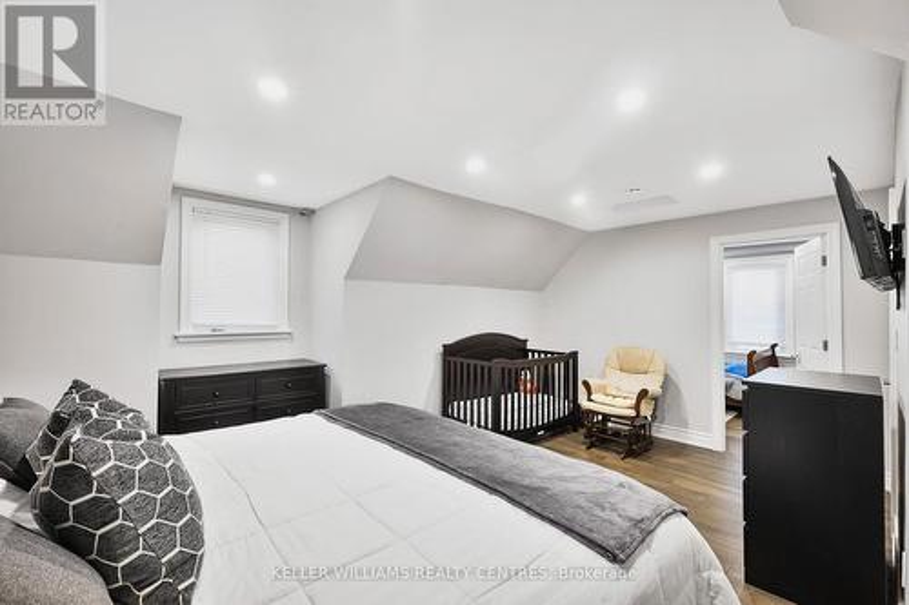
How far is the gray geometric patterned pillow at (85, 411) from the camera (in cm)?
122.2
